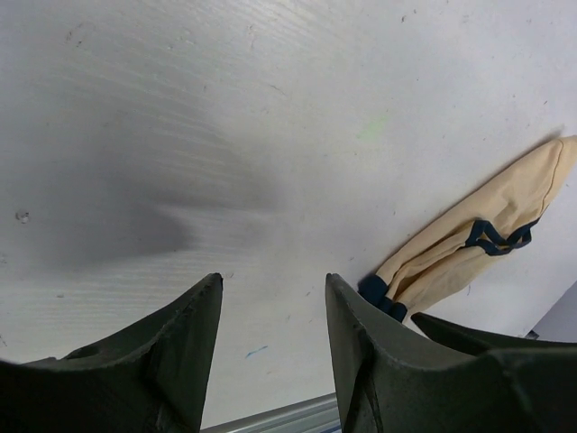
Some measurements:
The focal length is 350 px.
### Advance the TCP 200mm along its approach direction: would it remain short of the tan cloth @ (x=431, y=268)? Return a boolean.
False

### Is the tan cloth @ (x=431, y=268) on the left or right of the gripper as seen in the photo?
Right.

